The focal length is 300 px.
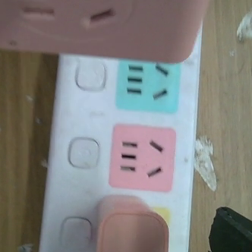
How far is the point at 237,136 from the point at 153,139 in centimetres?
6.7

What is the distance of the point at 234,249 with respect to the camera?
0.278ft

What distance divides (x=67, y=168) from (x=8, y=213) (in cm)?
5.7

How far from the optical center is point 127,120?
6.34 inches

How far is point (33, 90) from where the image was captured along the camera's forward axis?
18.6cm

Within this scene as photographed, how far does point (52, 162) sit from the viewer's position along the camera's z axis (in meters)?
0.155

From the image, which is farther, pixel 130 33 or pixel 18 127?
pixel 18 127

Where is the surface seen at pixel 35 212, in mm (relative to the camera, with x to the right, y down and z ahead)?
(-56, 54, 180)

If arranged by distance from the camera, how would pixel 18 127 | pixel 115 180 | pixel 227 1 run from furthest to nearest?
1. pixel 227 1
2. pixel 18 127
3. pixel 115 180

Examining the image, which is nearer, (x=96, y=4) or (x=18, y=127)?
(x=96, y=4)

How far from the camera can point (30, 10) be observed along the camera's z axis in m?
0.066

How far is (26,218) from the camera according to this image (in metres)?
0.179

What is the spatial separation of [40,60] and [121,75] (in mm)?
60

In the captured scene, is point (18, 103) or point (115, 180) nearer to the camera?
point (115, 180)

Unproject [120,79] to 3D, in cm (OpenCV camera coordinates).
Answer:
(-0.3, -2.5, 16.3)

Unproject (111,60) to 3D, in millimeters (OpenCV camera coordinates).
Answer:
(-8, -36, 163)

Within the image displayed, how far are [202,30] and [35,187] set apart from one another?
149 millimetres

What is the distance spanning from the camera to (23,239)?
0.178m

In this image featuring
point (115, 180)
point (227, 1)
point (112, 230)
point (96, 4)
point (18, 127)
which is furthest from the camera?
point (227, 1)

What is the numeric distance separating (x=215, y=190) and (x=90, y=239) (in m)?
0.087

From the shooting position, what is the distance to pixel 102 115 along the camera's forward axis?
0.524 feet

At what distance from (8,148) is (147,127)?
0.290ft

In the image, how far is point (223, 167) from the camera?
0.645 feet
